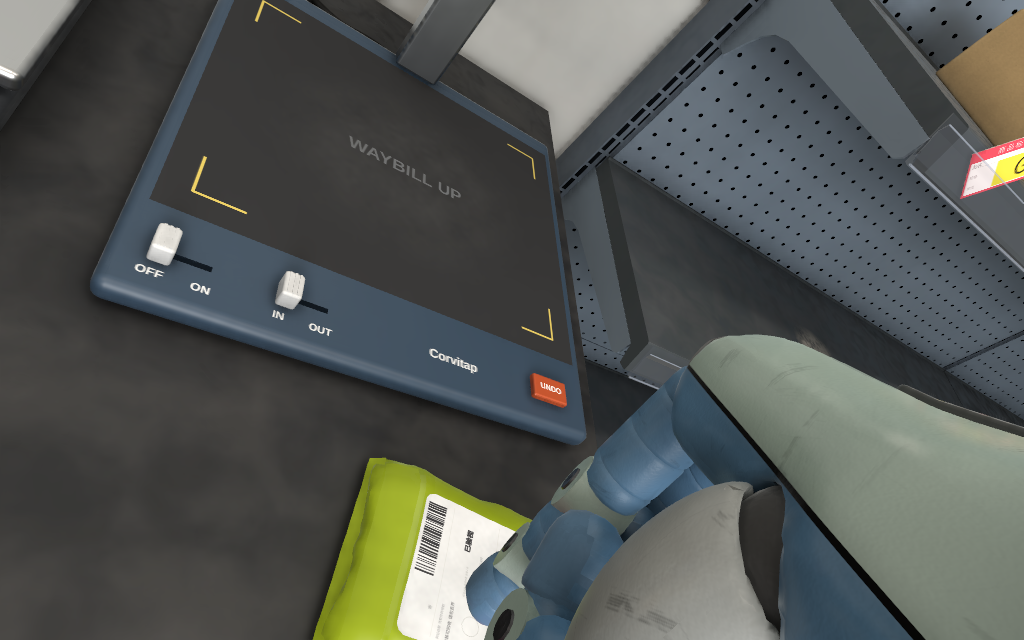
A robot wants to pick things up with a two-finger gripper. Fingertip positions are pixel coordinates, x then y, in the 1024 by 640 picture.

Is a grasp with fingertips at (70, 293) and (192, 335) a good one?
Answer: No

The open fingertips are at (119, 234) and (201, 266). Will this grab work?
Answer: Yes

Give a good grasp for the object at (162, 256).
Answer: [[128, 234], [195, 261]]

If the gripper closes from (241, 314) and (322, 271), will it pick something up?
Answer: Yes

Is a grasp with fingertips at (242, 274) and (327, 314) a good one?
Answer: Yes

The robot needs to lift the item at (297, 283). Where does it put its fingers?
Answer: [[258, 283], [313, 304]]

